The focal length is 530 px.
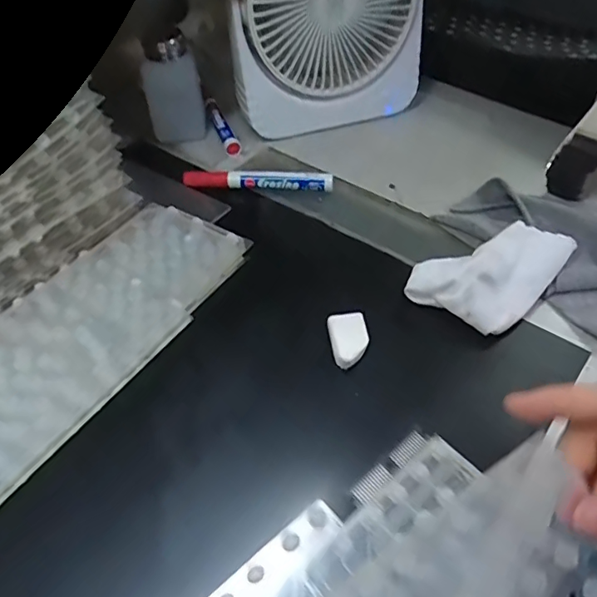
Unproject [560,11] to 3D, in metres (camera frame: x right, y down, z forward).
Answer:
(0.332, -0.364, 0.660)

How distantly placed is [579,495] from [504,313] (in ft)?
0.514

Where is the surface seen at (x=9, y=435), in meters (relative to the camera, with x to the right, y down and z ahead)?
(-0.176, 0.084, 0.326)

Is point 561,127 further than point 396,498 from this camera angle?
Yes

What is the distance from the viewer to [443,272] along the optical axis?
0.375 metres

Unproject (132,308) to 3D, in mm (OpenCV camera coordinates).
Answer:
(-122, 7, 392)

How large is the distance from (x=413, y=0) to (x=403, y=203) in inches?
7.92

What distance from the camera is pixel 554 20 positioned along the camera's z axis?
64.9 cm

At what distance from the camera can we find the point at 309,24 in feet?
1.642

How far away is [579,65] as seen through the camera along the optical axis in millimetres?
520

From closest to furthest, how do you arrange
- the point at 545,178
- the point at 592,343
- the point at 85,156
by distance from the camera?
the point at 592,343 < the point at 85,156 < the point at 545,178

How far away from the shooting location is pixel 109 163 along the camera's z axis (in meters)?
0.429

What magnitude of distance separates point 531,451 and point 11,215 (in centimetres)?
35.9

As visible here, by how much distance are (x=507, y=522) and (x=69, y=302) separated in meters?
0.326

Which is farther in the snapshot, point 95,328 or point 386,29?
point 386,29

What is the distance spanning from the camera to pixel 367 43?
0.528m

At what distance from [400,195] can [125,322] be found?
27.2 centimetres

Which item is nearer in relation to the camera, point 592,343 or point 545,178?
point 592,343

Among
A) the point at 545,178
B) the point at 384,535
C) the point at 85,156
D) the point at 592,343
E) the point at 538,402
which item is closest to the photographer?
the point at 538,402

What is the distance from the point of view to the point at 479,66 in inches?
23.98

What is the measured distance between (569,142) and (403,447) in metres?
0.305

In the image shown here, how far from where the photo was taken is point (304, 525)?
28.4 cm

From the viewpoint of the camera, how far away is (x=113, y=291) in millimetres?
403
